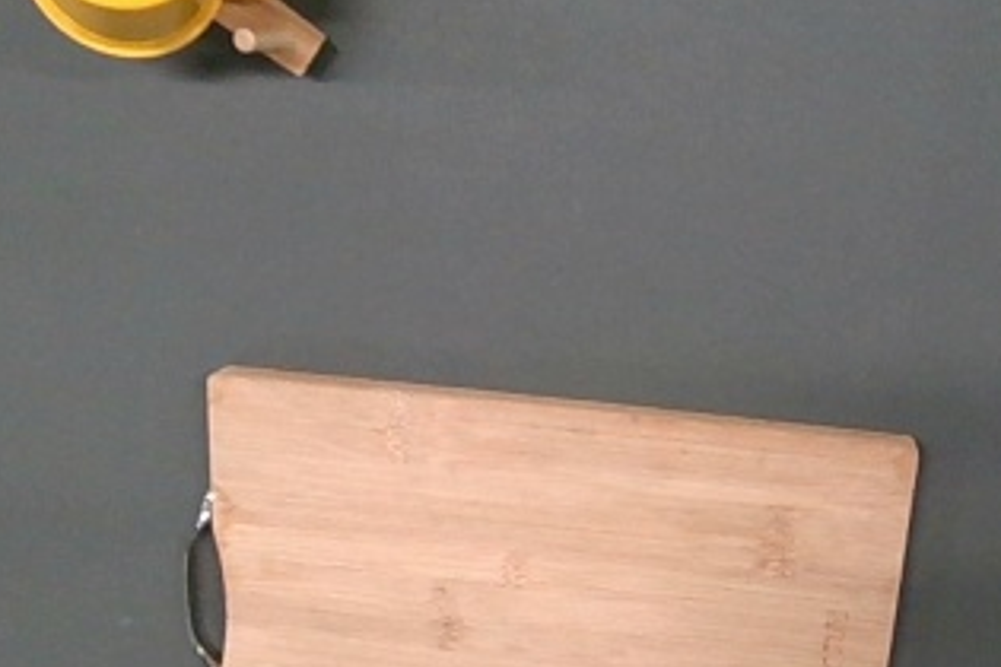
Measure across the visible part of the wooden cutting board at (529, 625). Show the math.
Physical span: about 32.4 cm
Endpoints: (227, 593), (884, 663)
Span in the image = sqrt((884 - 227)^2 + (663 - 593)^2) = 661 px
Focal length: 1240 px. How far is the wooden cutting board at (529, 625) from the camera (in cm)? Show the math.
Depth = focal length * physical span / span in the image = 1240 * 32.4 / 661 = 60.8 cm
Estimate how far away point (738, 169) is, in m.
0.54
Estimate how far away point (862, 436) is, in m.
0.56
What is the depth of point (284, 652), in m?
0.62
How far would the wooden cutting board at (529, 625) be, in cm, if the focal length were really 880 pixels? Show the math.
Depth = focal length * physical span / span in the image = 880 * 32.4 / 661 = 43.1 cm
